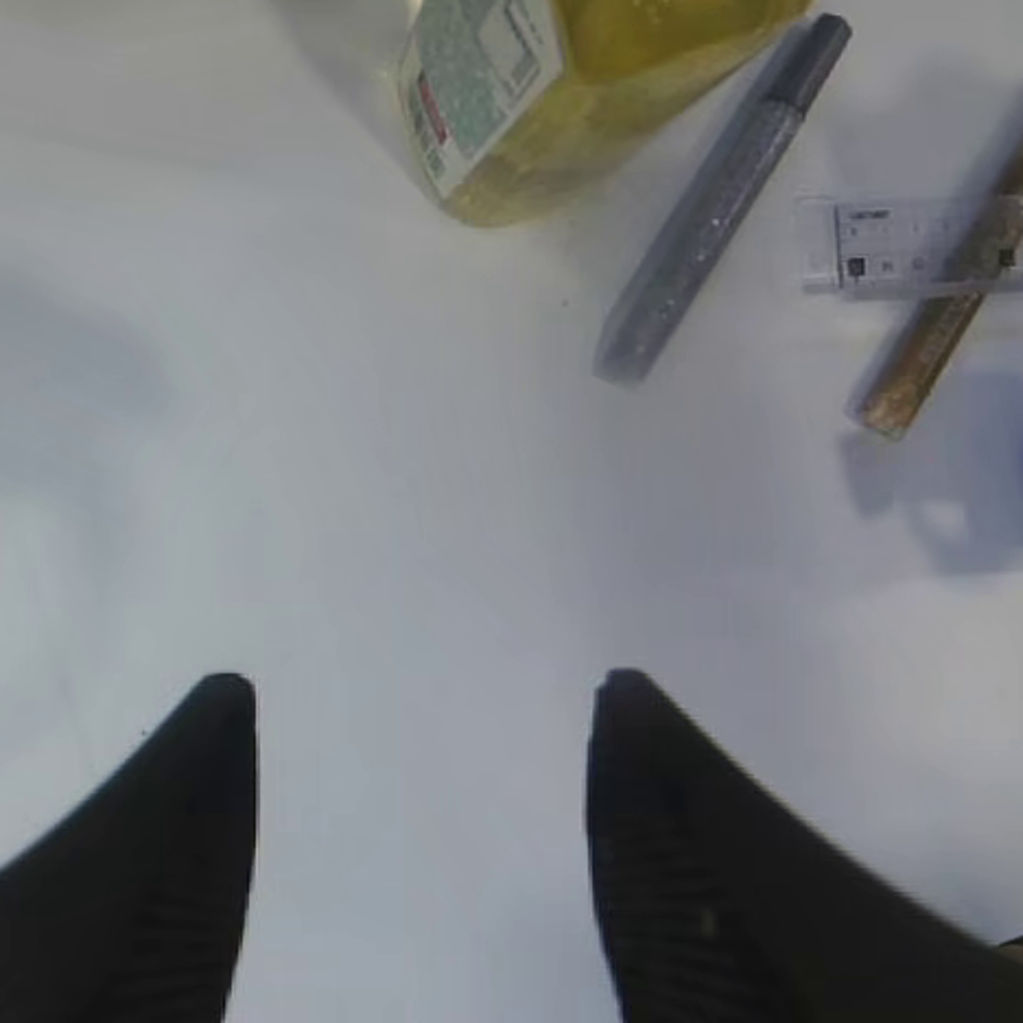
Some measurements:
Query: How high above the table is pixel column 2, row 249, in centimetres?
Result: 0.0 cm
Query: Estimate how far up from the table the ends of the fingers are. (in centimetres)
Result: 19.3 cm
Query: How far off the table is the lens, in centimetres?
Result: 31.2 cm
